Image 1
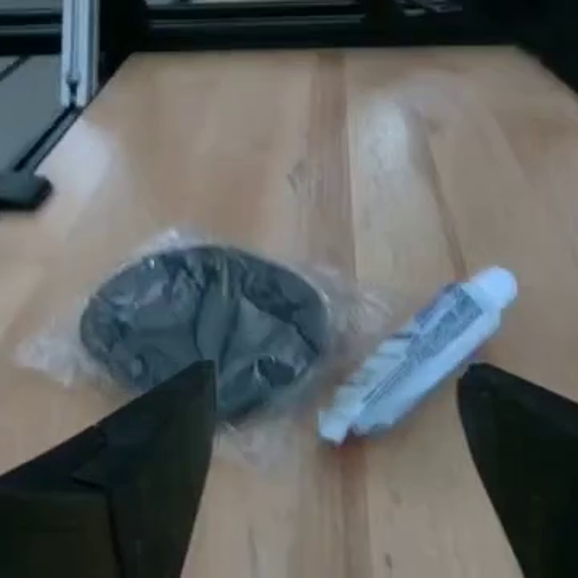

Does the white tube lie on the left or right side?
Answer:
Right.
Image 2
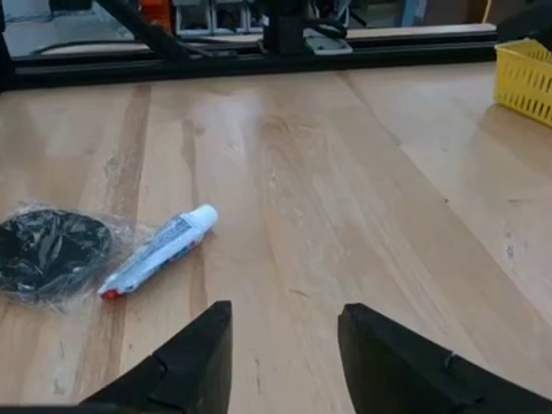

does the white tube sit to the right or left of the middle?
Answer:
Left.
